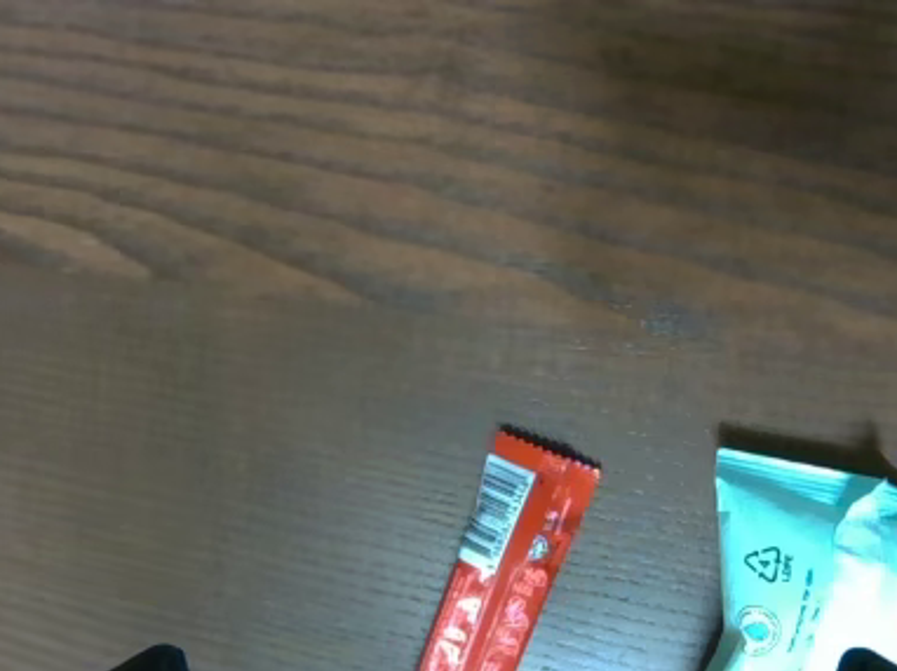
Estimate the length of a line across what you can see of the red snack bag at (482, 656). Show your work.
Physical size ≈ 2.8 cm
Opposite edges: (430, 635), (515, 669)
Size in the image = sqrt((515 - 430)^2 + (669 - 635)^2) = 92 px
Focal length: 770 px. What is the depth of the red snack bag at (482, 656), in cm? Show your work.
Distance from the camera = focal length * physical size / size in the image = 770 * 2.8 / 92 = 23.4 cm
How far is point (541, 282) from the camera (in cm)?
22.7
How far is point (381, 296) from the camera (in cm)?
23.6
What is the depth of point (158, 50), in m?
0.243
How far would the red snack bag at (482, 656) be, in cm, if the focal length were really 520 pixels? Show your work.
Distance from the camera = focal length * physical size / size in the image = 520 * 2.8 / 92 = 15.8 cm
